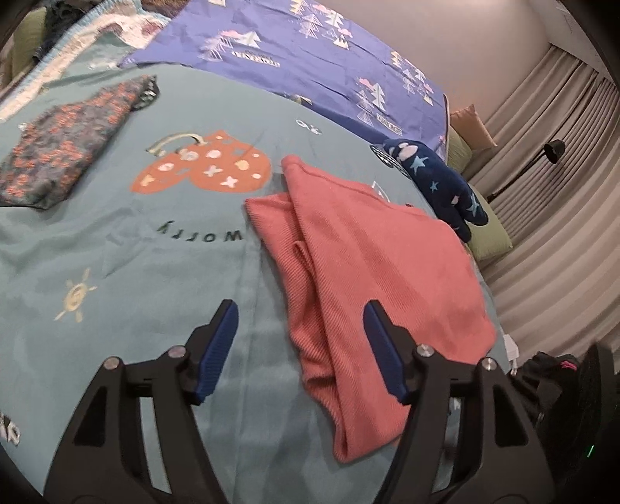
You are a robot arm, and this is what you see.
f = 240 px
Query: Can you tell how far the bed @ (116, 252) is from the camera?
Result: approx. 0.149 m
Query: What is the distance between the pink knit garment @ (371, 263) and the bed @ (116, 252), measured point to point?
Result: approx. 0.224 m
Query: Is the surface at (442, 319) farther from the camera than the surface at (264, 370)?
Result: yes
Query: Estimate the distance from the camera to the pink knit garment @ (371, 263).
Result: approx. 0.216 m
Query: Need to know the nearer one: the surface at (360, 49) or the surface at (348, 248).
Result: the surface at (348, 248)
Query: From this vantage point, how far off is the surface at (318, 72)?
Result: approx. 0.709 m
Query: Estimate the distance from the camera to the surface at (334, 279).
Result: approx. 0.174 m
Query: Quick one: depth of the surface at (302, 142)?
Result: approx. 0.321 m
